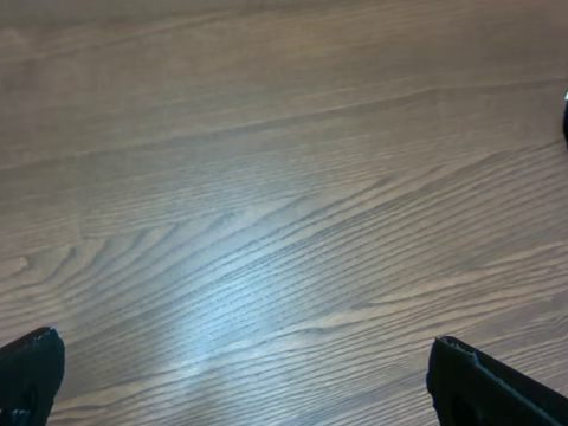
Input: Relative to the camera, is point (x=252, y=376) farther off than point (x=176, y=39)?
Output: no
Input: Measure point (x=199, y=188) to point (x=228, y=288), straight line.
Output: 0.10m
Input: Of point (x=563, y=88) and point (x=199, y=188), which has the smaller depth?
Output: point (x=199, y=188)
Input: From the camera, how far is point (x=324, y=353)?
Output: 0.35m
